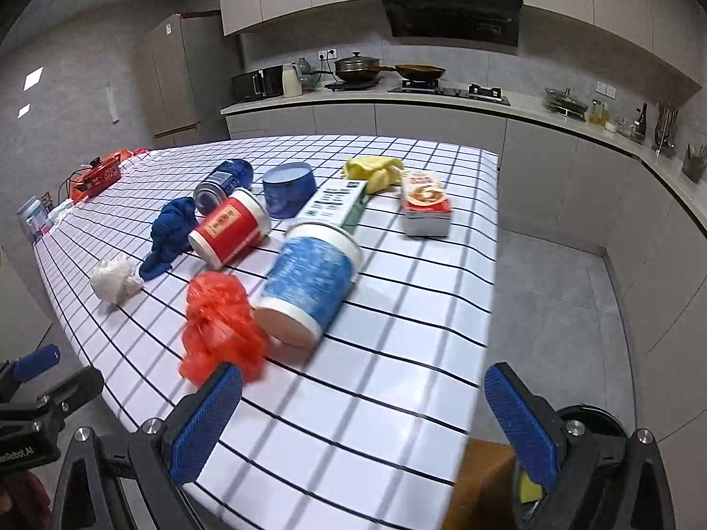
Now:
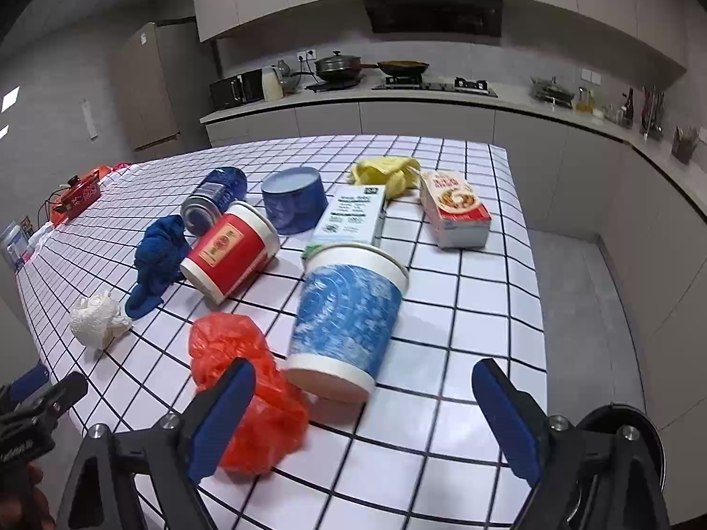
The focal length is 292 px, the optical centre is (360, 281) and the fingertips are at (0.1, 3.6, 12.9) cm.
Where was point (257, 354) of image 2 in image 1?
[237, 302]
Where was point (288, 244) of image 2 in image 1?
[280, 226]
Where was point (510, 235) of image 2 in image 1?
[476, 229]
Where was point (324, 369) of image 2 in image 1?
[279, 309]
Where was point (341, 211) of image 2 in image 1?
[323, 200]
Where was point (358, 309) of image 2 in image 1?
[312, 269]
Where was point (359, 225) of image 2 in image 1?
[335, 211]
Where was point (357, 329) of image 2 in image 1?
[308, 283]
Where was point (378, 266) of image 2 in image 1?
[334, 240]
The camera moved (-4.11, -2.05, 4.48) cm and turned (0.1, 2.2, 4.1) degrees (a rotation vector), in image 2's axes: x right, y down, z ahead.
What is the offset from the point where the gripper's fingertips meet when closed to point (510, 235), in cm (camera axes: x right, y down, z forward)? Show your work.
Same point in image 1: (476, 229)
Lens distortion: too large to triangulate
Depth ≈ 27.9 cm
Right of the camera ≈ 16.0 cm
Down from the camera ≈ -4.9 cm
Offset = (right, down, depth) - fingertips = (16.0, -4.9, 27.9) - (0.1, 3.6, 12.9) = (15.9, -8.5, 15.0) cm
Between the fingers? no
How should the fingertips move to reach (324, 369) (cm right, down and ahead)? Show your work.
Same point in image 1: (279, 309)
Lens distortion: small
With the camera's turn undone = (279, 309) rotated by (-0.1, -2.2, -4.1) degrees = (269, 316)
Shift in x = 269 - 324 = -55 px
Pixels from centre = 269 - 360 = -91 px
Depth = (focal length * move right - pixels from centre * move ahead) / shift = (292 * (-4.11) - (-91) * 4.48) / (-55) = (-1200.12 - (-407.68)) / (-55) = -792.44 / (-55) = 14.4 cm
Right of the camera ≈ -1.9 cm
Down from the camera ≈ 4.5 cm
Offset = (right, down, depth) - fingertips = (-1.9, 4.5, 14.4) - (0.1, 3.6, 12.9) = (-2.0, 0.9, 1.5) cm
Between the fingers? maybe
